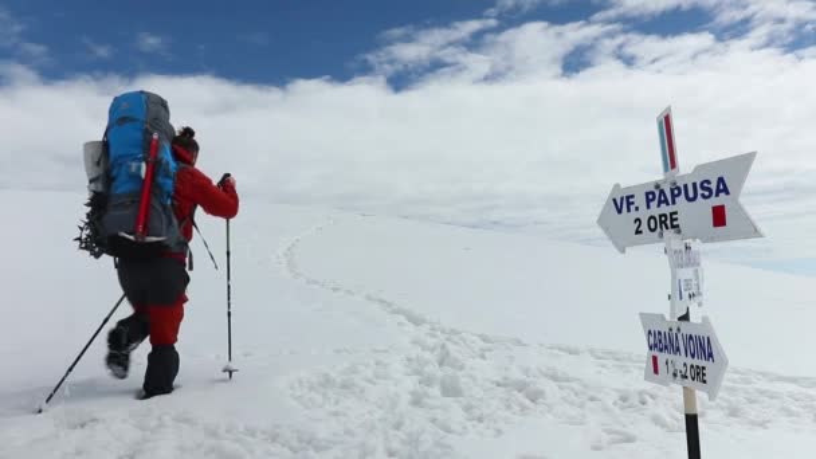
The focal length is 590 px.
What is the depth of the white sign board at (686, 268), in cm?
298.6
